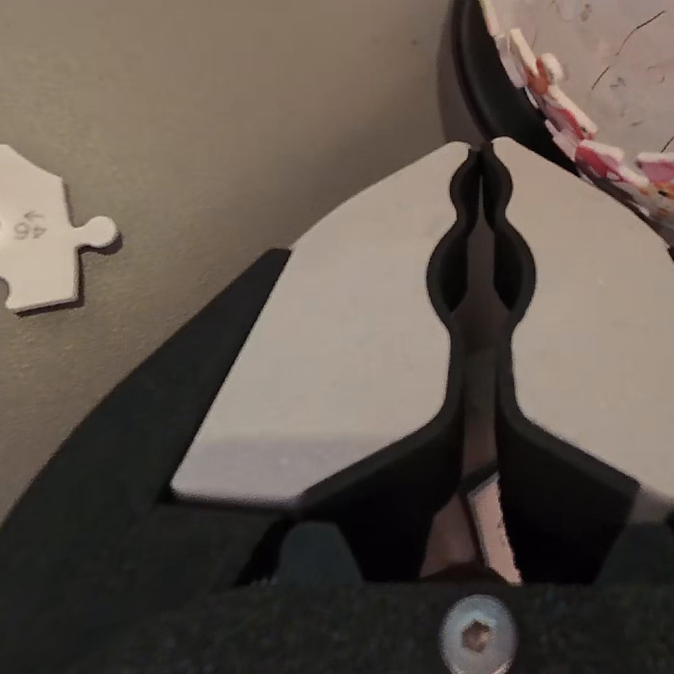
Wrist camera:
> Judging from the image, how far is point x=231, y=37 from point x=299, y=188? Give it in mm.
37
> Point x=10, y=497 or point x=376, y=491, farther from camera?
point x=10, y=497
> How far is point x=586, y=39 beyond point x=588, y=597 as seen from the camera? Give it in mm.
77
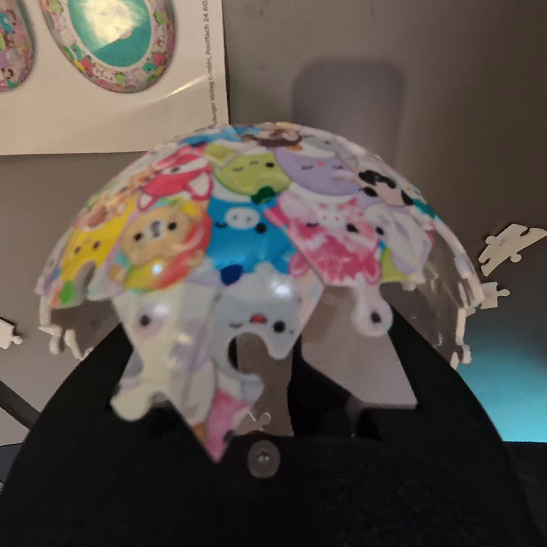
> Judging from the image, how far is point x=345, y=107 from point x=60, y=214? Give it in mm.
150
> Point x=319, y=318 or point x=341, y=121, farther from camera?
point x=341, y=121
> How far is point x=345, y=107 beyond point x=46, y=456 as seen from the camera? Give it in mm.
70
